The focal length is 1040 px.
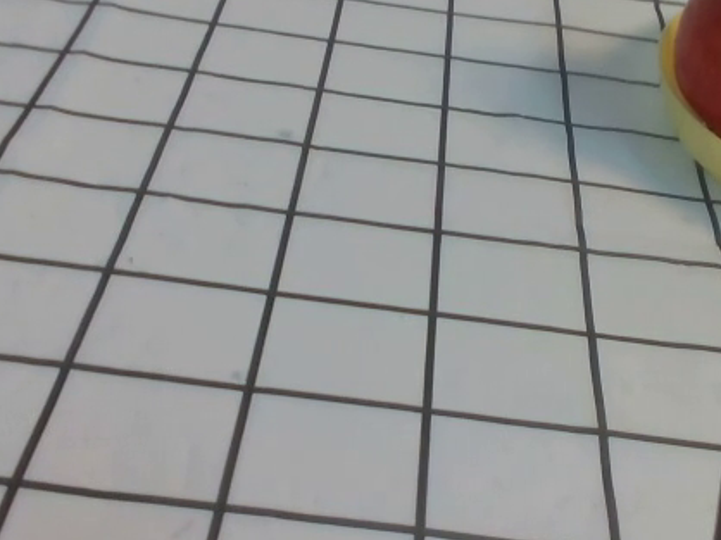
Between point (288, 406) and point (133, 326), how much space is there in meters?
0.052

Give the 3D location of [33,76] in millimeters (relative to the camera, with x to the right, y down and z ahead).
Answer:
(-118, -70, 393)

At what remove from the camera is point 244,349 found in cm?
29.4

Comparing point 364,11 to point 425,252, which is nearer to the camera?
point 425,252

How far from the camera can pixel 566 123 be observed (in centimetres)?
40.5

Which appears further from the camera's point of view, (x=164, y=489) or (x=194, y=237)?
(x=194, y=237)

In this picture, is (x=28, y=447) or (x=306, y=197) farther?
(x=306, y=197)

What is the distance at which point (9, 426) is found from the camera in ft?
0.870

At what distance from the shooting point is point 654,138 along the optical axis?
1.319 feet

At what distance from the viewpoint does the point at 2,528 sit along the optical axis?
9.50 inches

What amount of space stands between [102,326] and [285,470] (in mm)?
72

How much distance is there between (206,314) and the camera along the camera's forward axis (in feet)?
0.994

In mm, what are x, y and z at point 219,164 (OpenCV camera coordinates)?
(-48, -36, 361)

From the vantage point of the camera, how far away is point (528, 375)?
29.6 centimetres

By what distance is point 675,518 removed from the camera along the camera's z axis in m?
0.261

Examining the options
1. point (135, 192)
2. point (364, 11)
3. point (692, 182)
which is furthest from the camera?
point (364, 11)

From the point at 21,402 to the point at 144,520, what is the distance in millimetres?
50

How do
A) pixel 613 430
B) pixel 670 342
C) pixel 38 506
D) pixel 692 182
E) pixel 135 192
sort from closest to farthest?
pixel 38 506 < pixel 613 430 < pixel 670 342 < pixel 135 192 < pixel 692 182

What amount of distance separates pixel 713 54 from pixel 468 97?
0.305 feet

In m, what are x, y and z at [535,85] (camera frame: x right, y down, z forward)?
(0.071, -0.075, 0.426)

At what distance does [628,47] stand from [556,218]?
0.140 m

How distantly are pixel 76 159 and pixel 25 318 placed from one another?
0.259 ft

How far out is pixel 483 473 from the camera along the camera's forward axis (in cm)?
26.6
